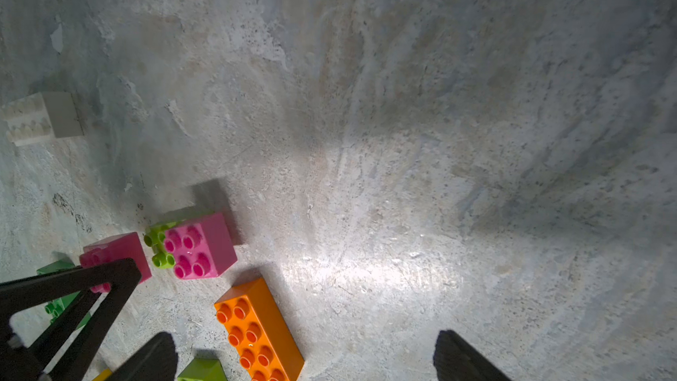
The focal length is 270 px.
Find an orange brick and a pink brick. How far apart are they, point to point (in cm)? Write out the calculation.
Orange brick: pixel (249, 314), depth ≈ 17.1 cm
Pink brick: pixel (198, 243), depth ≈ 15.6 cm
Gap in the image plane ≈ 5.2 cm
Depth gap = 17.1 − 15.6 = 1.5 cm
Distance = √(gap in the image plane² + depth gap²) = √(5.2² + 1.5²) = 5.4 cm
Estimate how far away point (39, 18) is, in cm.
21.0
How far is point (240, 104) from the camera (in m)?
0.16
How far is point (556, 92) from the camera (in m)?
0.10
